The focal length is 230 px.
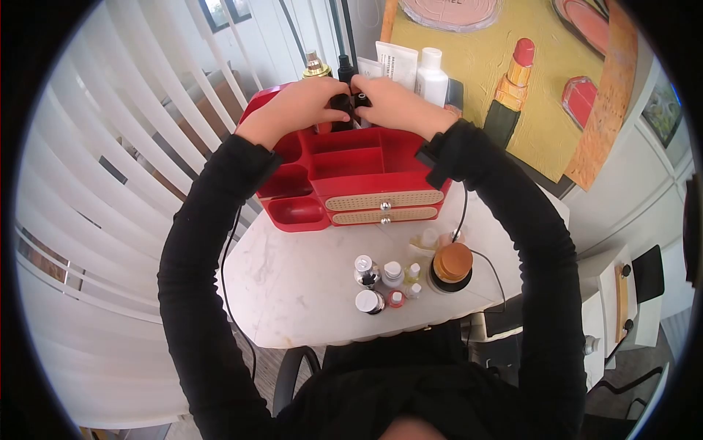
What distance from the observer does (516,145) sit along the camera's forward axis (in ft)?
2.018

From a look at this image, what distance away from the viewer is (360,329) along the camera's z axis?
0.398 metres

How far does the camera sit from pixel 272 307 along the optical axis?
16.68 inches

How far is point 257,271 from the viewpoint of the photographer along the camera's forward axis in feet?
1.515

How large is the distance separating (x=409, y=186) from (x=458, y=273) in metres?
0.156

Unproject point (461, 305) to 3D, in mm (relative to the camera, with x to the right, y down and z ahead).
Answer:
(204, 150, 397)

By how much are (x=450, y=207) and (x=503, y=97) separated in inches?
20.61

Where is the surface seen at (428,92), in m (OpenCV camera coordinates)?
(0.099, -0.200, 0.270)

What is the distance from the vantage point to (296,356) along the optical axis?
0.474m

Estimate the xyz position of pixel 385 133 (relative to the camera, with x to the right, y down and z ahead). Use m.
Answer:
(0.042, -0.156, 0.335)

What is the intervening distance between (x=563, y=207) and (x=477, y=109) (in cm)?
44.1

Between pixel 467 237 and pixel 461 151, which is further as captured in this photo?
pixel 467 237

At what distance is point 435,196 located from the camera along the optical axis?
0.357 meters

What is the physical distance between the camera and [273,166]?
10.20 inches

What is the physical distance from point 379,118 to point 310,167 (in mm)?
132

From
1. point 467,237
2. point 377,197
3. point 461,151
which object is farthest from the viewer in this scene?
point 467,237

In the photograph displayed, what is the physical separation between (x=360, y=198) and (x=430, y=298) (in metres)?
0.223

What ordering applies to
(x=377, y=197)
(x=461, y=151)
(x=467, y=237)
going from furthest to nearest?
(x=467, y=237) → (x=377, y=197) → (x=461, y=151)

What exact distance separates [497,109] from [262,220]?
819 millimetres

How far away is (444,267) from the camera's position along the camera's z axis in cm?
32.4

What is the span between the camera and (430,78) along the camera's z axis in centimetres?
25.5
